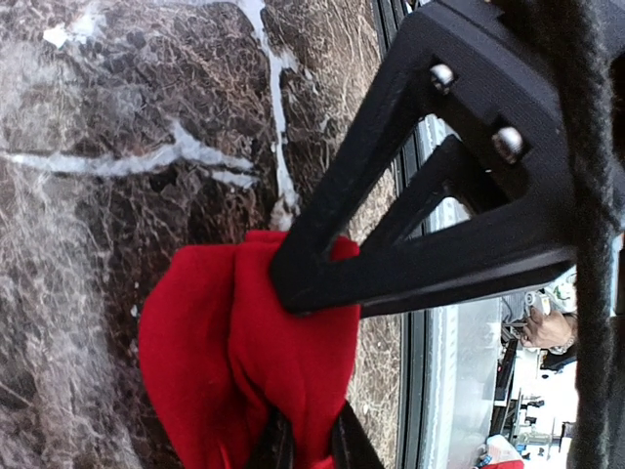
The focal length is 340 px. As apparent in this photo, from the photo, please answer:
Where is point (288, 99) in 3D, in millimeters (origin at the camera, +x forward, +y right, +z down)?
(119, -6, -51)

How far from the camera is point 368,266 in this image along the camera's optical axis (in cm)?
7.1

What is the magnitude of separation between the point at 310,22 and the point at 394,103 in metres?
0.097

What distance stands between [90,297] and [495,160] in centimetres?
9.4

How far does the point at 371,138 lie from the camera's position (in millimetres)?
73

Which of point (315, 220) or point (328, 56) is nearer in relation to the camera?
point (315, 220)

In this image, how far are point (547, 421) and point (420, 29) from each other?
132.00 inches

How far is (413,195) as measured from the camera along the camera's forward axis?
110 millimetres

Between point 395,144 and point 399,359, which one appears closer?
point 395,144

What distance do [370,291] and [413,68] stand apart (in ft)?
0.168

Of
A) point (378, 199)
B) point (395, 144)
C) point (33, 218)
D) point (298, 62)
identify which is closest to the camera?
point (33, 218)

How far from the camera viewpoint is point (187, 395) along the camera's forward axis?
0.072 metres

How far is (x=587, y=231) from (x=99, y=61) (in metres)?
0.108

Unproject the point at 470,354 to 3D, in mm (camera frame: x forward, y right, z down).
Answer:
(329, 186, 132)

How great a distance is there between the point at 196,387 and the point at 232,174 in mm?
60

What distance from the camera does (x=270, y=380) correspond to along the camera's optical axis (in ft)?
0.250

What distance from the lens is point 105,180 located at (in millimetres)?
67

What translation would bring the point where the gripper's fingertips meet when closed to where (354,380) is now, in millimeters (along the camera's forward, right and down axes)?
(52, 20, 14)

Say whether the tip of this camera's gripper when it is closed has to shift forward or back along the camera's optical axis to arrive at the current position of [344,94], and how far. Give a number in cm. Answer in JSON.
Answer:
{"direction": "forward", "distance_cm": 6.1}

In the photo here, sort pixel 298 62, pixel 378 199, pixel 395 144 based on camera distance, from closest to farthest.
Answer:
1. pixel 395 144
2. pixel 298 62
3. pixel 378 199

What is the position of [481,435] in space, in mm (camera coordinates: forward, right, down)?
(462, 313, 351)

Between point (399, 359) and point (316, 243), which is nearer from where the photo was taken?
point (316, 243)

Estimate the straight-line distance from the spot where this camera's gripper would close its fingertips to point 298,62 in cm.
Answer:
12.8

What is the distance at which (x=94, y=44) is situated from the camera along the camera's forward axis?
62 mm

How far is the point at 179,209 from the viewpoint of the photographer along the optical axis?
8.2 centimetres

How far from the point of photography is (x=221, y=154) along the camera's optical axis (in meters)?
0.094

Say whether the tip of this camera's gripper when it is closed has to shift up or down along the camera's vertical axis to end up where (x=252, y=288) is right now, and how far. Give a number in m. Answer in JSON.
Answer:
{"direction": "up", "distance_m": 0.039}
